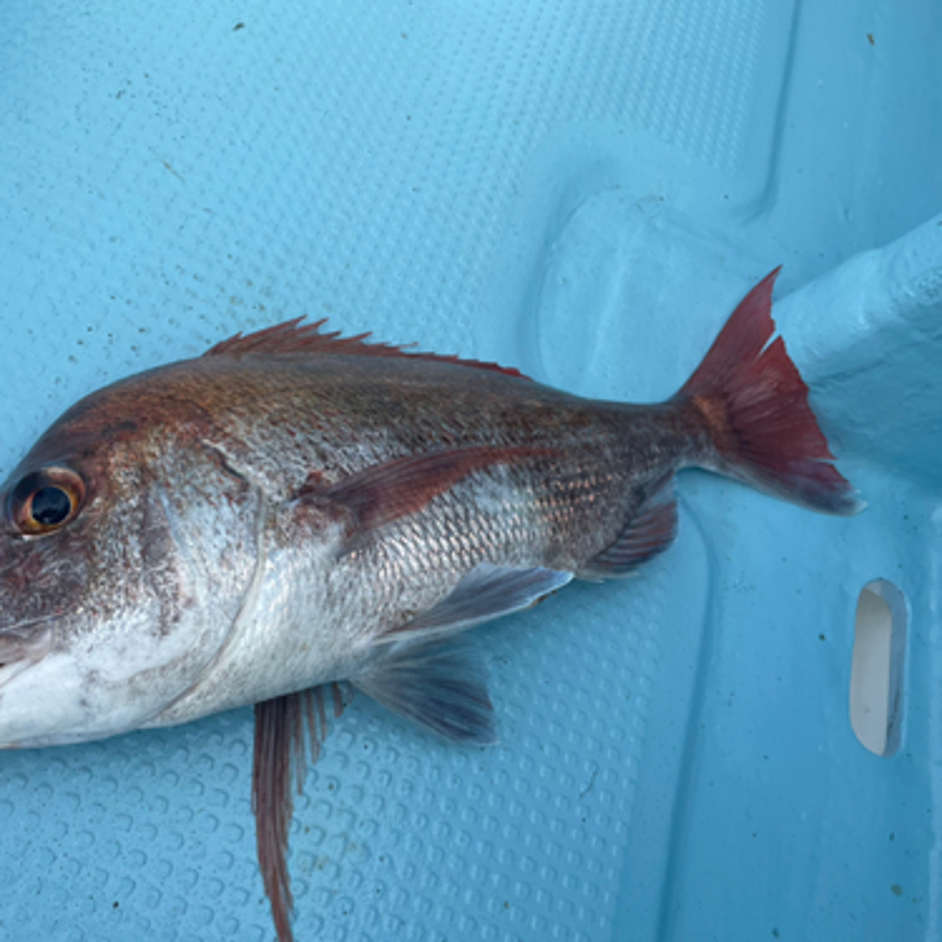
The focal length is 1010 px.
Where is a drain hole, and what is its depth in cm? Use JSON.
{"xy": [877, 666], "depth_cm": 56.2}
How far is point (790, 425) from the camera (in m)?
0.458
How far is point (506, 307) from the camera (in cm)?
51.3
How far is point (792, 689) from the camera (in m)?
0.474
